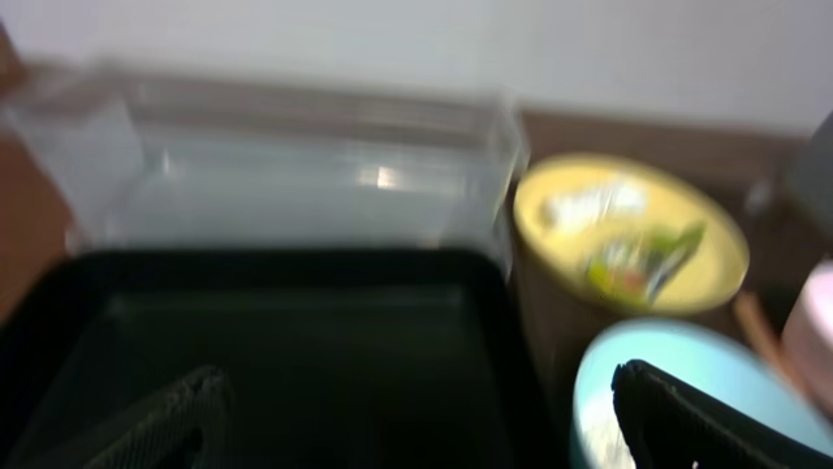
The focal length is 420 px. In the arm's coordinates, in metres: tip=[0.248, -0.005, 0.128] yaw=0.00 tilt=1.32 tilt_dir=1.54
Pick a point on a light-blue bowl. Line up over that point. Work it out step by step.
Light-blue bowl: pixel (681, 347)
Where the gripper would land: below the image
Offset right in the image ≈ 0.166 m
Offset up in the image ≈ 0.094 m
Image right, in the arm's axes = (cos(yaw), sin(yaw)) = (cos(0.00), sin(0.00)) = (1.000, 0.000)
Image up, in the arm's axes = (-sin(yaw), cos(yaw)) = (0.000, 1.000)
Move = offset right × image right + offset up × image up = 0.166 × (1.000, 0.000) + 0.094 × (0.000, 1.000) = (0.166, 0.094) m
New position = tip + move = (0.248, -0.005) + (0.166, 0.094) = (0.414, 0.089) m
Length of the move = √(0.166² + 0.094²) = 0.191 m
Already lined up (within 0.02 m)? 0.191 ≥ 0.02, so no
